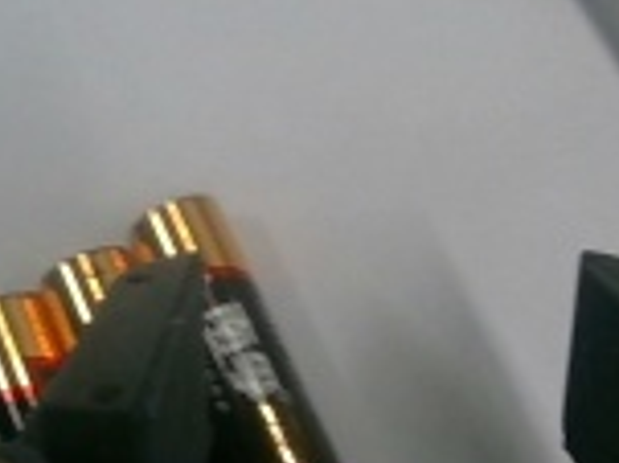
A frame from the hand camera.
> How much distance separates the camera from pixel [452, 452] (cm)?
12.8 cm.
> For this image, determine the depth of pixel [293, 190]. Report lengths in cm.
14.0 cm.
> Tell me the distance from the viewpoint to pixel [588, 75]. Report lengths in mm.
142 mm.
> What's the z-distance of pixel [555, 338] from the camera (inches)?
5.2 in.
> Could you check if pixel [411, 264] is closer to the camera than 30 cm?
Yes.
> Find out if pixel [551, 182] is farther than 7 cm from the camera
Yes.
